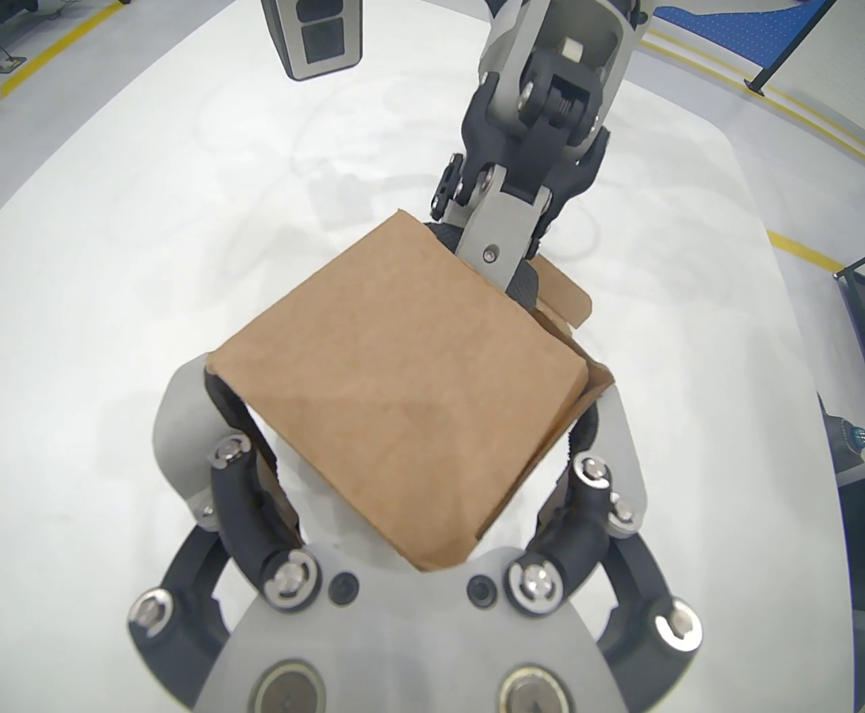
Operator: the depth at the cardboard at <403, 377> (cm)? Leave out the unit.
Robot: 8.6
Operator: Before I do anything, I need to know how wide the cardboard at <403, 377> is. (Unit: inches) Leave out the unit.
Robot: 3.2
